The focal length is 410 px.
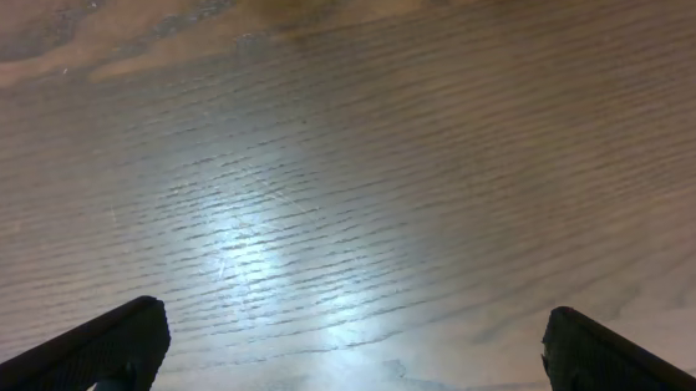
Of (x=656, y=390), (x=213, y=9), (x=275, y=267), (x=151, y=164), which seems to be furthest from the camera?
(x=275, y=267)

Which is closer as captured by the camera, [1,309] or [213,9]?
[213,9]

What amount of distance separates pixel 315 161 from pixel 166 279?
101 millimetres

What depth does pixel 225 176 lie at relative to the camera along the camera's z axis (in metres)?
0.19

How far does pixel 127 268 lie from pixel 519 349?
0.22 meters

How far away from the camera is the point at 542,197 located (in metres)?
0.20

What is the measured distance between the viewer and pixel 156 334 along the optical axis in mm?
96

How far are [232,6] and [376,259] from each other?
133mm

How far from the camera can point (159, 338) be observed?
0.321 feet

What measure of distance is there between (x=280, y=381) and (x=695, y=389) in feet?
0.71

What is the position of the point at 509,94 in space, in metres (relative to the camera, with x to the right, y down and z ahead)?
(0.071, -0.044, 0.174)

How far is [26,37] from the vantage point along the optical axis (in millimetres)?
162

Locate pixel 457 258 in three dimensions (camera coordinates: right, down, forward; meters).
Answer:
(0.056, 0.032, 0.208)

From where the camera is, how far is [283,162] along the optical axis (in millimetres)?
185

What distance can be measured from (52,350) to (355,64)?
5.47 inches

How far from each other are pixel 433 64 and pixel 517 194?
0.248ft

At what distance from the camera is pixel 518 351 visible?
0.23m

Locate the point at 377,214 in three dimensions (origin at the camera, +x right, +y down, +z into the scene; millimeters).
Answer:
(15, 9, 197)

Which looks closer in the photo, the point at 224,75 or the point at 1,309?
the point at 224,75

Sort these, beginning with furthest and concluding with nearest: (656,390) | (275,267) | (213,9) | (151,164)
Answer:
1. (275,267)
2. (151,164)
3. (213,9)
4. (656,390)

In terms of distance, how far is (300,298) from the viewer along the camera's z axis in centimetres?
21.5

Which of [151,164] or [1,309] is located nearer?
[151,164]

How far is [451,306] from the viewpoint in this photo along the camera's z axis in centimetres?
22.0
